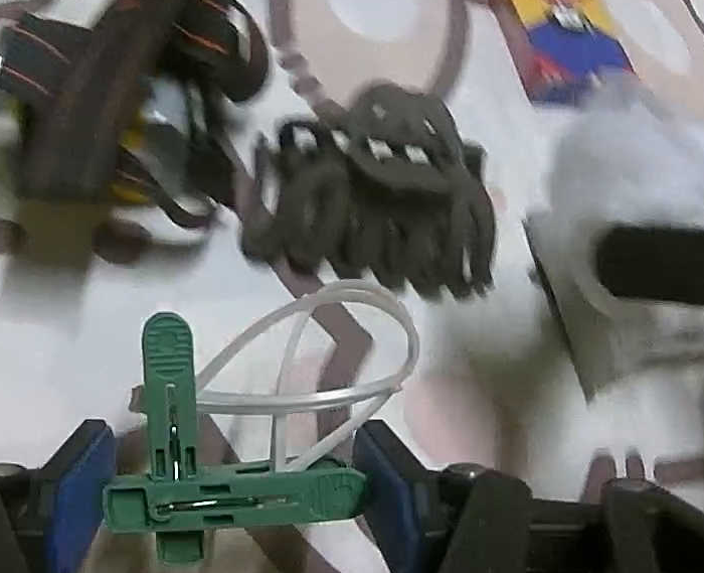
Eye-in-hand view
Q1. How far away from the viewer does the spot at pixel (170, 301) sit? Tell me briefly.
A1. About 9.3 inches from the camera.

Q2. depth of the spot at pixel (543, 526)
Tell me briefly.
A2. I'd say 3.8 inches.

Q3. is the camera less than 20 inches away from the spot at pixel (508, 241)
(yes/no)
A3. Yes

Q4. Which is nearer to the camera, would you say: the spot at pixel (394, 132) or the spot at pixel (639, 208)? Tell me briefly.
A4. Going with the spot at pixel (639, 208).

Q5. Which is closer to where the photo was taken from, the spot at pixel (486, 138) or the spot at pixel (438, 382)? Tell me briefly.
A5. the spot at pixel (438, 382)

Q6. Please give distance of the spot at pixel (394, 132) from the spot at pixel (543, 526). Tell me briefly.
A6. Roughly 6.6 inches.

Q7. Determine the distance from the spot at pixel (170, 301) to the spot at pixel (508, 241). Tell me briefly.
A7. About 5.2 inches.

